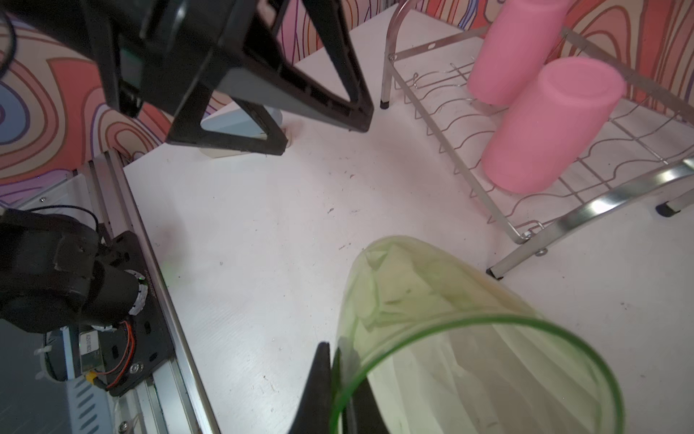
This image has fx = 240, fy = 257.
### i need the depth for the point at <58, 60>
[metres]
0.364m.

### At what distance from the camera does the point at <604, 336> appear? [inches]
9.7in.

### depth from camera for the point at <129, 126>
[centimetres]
46.9cm.

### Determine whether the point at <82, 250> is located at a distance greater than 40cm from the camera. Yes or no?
No.

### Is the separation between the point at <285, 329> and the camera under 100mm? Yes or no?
No.

